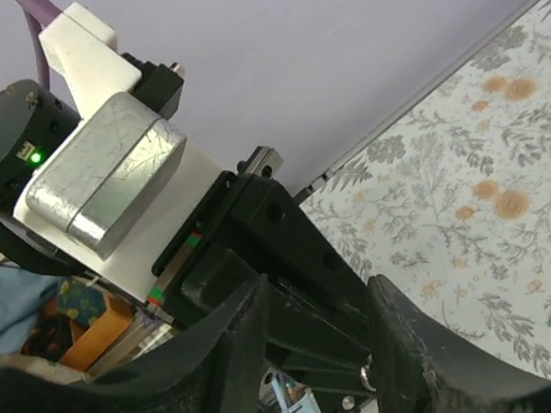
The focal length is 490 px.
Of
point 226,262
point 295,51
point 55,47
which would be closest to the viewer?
point 55,47

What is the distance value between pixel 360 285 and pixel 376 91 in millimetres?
634

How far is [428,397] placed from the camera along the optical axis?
0.218ft

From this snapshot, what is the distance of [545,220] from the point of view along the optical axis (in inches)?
19.93

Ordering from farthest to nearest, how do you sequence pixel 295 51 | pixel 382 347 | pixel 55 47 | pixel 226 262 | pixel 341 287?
pixel 295 51
pixel 341 287
pixel 226 262
pixel 55 47
pixel 382 347

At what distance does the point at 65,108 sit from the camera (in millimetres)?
220

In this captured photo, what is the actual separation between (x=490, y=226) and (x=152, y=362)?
0.53 m

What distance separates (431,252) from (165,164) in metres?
0.49

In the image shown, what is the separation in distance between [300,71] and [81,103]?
0.60m

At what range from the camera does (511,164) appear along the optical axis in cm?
56.9

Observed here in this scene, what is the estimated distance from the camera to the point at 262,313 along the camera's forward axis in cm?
13.0

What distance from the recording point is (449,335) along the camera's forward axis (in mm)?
92

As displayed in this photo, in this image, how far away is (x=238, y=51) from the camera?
675mm

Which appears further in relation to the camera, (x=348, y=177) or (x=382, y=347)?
(x=348, y=177)

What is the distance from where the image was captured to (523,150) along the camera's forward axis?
56.9 centimetres

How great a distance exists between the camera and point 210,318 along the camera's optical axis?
107 mm

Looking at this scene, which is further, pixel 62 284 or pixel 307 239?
pixel 62 284

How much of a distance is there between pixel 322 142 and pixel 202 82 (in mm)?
220

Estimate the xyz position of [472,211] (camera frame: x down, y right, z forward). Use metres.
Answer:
(0.006, 0.238, 0.568)

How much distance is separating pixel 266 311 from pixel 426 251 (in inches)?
18.73

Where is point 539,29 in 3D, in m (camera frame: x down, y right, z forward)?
(-0.252, 0.373, 0.659)

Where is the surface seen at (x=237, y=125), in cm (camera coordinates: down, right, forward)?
(-12.0, -5.5, 73.9)

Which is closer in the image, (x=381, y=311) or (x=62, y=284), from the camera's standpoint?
(x=381, y=311)
